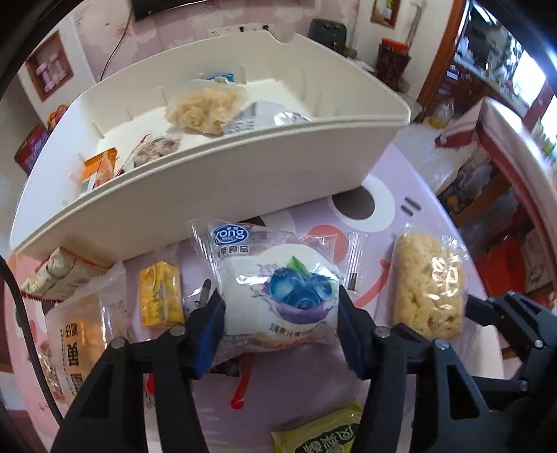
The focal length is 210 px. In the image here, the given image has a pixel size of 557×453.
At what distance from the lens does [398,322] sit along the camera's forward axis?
0.391 feet

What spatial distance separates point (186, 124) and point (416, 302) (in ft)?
0.877

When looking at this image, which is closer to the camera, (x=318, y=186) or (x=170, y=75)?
(x=318, y=186)

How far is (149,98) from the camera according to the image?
21.4 centimetres

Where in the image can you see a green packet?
[319, 434]

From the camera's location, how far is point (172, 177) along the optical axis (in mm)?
88

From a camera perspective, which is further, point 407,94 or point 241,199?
point 407,94

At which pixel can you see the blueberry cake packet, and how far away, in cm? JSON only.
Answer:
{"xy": [279, 282], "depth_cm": 9.1}

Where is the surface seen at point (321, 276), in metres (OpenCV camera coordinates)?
(0.021, 0.019, 0.100)

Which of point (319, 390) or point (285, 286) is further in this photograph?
point (319, 390)

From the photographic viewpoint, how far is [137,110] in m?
0.220

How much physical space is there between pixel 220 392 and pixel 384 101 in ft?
0.775

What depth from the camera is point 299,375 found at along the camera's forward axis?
119mm

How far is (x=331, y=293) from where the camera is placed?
0.321 feet

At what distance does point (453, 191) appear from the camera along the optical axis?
0.845 metres

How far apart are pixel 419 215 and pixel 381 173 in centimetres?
5.7

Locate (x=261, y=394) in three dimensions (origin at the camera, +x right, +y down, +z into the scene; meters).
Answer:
(-0.010, 0.104, 0.113)

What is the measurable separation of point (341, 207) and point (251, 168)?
95 mm

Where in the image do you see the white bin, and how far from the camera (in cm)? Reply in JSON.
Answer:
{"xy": [244, 167], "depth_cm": 10.3}

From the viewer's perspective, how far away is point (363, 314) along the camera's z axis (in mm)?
87
